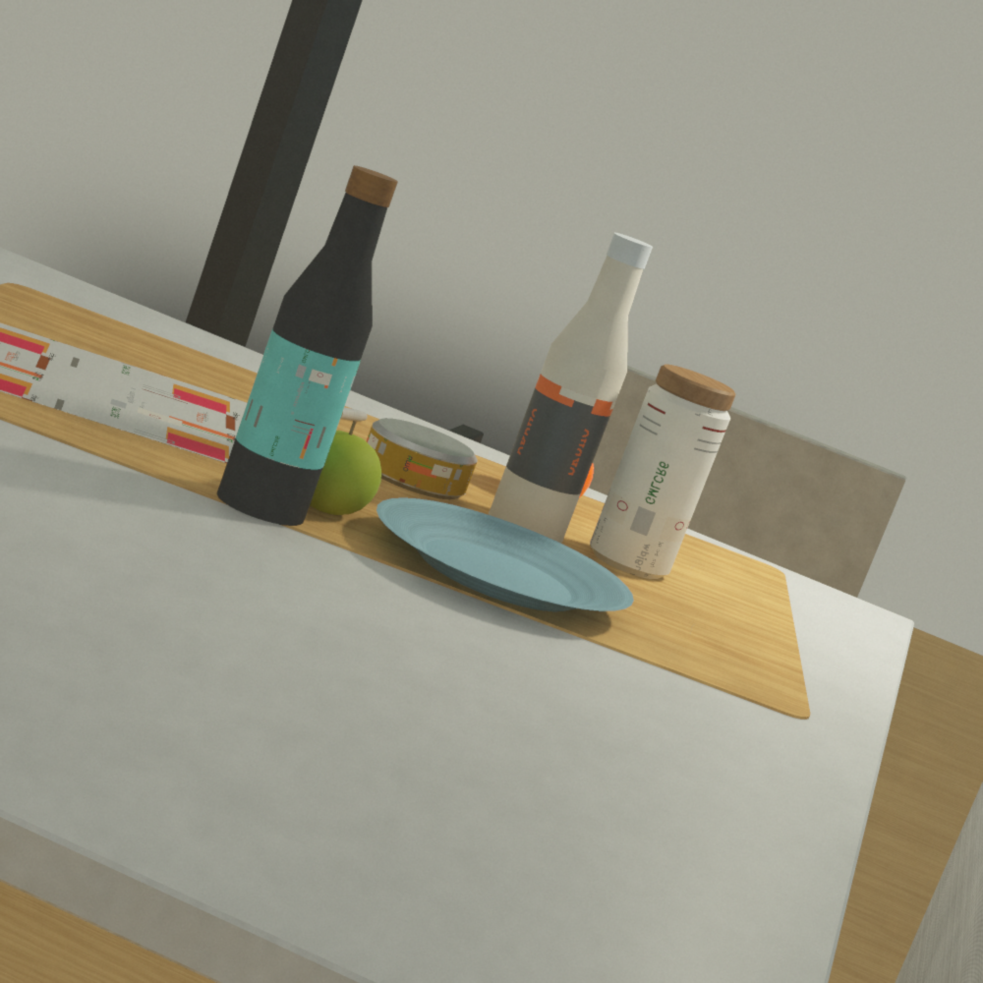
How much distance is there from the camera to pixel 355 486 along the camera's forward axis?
1.421m

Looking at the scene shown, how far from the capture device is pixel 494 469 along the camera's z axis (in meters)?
1.776

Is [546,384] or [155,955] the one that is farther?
[155,955]

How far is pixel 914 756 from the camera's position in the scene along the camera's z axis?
4.696m

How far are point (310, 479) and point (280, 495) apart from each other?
2.3 cm

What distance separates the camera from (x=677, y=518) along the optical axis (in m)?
1.580

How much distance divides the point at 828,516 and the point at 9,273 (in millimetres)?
3215

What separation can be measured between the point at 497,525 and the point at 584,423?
0.357 feet

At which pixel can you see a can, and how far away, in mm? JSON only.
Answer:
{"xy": [422, 458], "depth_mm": 1585}

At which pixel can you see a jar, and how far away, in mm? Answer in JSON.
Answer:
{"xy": [663, 472], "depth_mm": 1566}

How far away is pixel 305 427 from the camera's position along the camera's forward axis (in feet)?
4.462

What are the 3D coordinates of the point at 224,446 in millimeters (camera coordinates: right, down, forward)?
(-190, -32, 1522)

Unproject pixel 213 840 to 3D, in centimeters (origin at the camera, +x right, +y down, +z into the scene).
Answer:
(-11.5, 14.5, 88.3)

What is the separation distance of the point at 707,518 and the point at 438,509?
11.275 feet

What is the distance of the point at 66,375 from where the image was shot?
61.40 inches

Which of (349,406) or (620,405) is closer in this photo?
(349,406)

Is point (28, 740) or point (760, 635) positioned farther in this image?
point (760, 635)

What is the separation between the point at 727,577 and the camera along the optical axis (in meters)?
1.696

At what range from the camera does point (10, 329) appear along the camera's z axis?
5.365 ft
